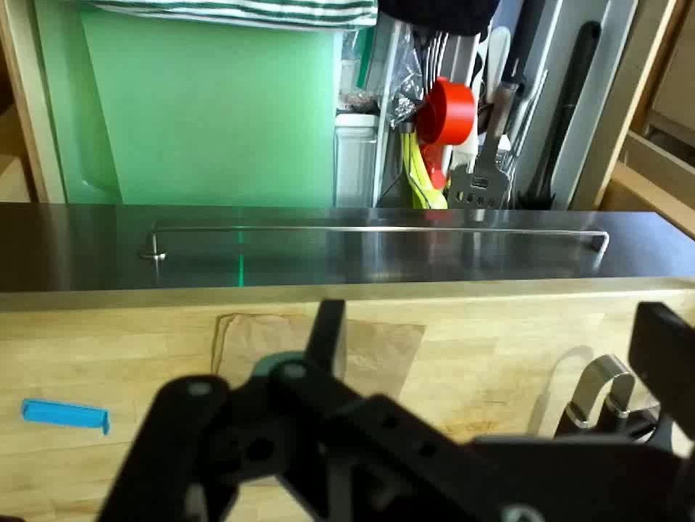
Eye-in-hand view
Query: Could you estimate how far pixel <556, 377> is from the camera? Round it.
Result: Maybe 51 centimetres.
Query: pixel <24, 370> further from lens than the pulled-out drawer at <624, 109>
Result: no
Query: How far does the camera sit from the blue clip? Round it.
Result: 43 centimetres from the camera.
